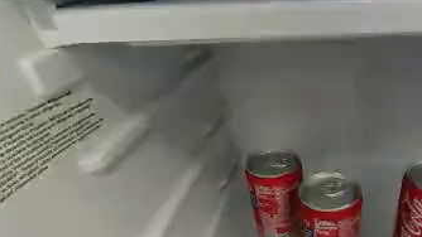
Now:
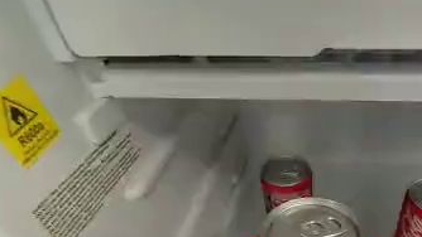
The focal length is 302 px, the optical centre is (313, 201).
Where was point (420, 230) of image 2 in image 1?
[421, 215]
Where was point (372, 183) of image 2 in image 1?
[368, 184]
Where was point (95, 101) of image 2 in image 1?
[45, 50]
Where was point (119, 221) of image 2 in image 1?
[70, 192]
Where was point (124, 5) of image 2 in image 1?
out of view
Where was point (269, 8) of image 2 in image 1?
out of view
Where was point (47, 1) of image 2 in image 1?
out of view
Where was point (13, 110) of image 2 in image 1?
out of view
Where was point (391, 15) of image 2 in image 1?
out of view
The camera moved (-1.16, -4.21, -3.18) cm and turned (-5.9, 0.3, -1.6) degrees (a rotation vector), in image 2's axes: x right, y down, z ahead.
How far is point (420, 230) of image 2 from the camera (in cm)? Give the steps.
Match in image 1: (421, 215)
Lens distortion: small
With the camera's turn undone = (421, 215) rotated by (5.9, -0.3, 1.6) degrees = (419, 187)
Parallax in y = 187 - 230 = -43 px
Pixels from centre = 187 - 201 = -14 px
Depth = (focal length * move down - pixels from centre * move ahead) / parallax = (302 * (-4.21) - (-14) * (-3.18)) / (-43) = (-1271.42 - 44.52) / (-43) = -1315.94 / (-43) = 30.6 cm
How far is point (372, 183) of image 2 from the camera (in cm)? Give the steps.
Match in image 1: (368, 184)
Lens distortion: small
With the camera's turn undone = (368, 184) rotated by (5.9, -0.3, 1.6) degrees = (368, 154)
Parallax in y = 154 - 183 = -29 px
Pixels from centre = 154 - 201 = -47 px
Depth = (focal length * move down - pixels from centre * move ahead) / parallax = (302 * (-4.21) - (-47) * (-3.18)) / (-29) = (-1271.42 - 149.46) / (-29) = -1420.88 / (-29) = 49.0 cm
